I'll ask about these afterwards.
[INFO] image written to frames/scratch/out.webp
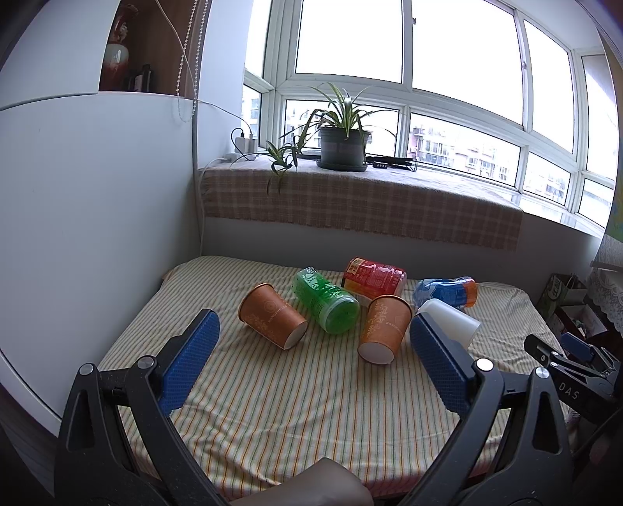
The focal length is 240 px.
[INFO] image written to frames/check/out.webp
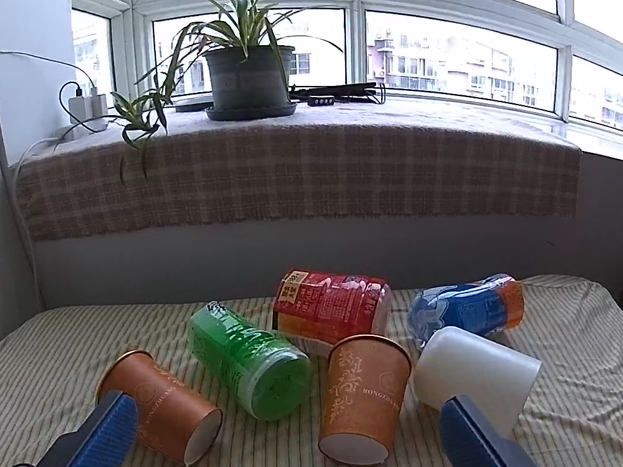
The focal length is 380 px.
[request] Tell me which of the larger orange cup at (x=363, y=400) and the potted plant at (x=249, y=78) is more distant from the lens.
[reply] the potted plant
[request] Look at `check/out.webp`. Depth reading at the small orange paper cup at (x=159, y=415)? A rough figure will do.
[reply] 25 cm
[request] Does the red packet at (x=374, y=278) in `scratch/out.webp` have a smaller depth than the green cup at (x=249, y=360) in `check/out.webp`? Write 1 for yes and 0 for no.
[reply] 0
